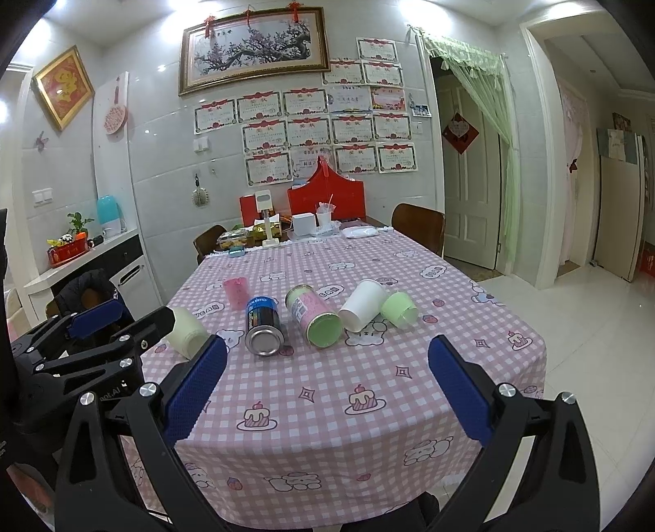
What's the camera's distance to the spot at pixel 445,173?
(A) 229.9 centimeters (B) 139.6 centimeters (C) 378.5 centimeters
A
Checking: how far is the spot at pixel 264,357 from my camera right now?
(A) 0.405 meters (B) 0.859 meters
A
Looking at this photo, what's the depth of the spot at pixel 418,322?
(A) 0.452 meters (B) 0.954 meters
A
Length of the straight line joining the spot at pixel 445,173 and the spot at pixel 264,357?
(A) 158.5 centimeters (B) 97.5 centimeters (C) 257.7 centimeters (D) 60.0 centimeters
C
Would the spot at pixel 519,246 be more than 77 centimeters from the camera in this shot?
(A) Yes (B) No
A
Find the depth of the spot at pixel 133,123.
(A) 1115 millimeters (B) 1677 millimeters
A
